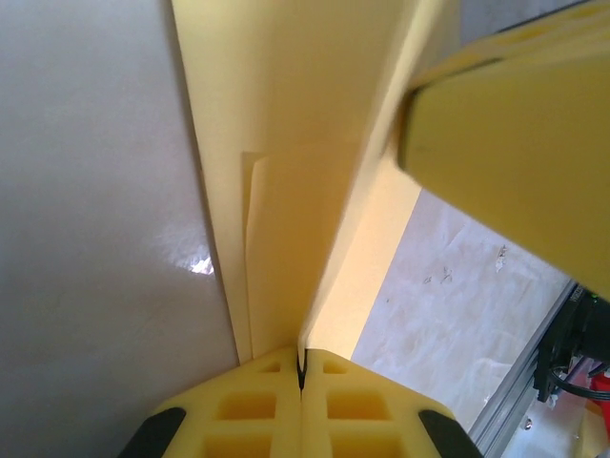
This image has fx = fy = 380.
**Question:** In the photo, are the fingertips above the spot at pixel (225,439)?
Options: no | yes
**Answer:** yes

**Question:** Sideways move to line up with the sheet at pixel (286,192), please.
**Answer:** Left 0.3 cm

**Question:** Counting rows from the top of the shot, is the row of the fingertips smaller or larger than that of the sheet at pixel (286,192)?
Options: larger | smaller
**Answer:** larger

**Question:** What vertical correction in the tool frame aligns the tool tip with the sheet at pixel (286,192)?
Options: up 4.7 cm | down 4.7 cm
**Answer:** up 4.7 cm

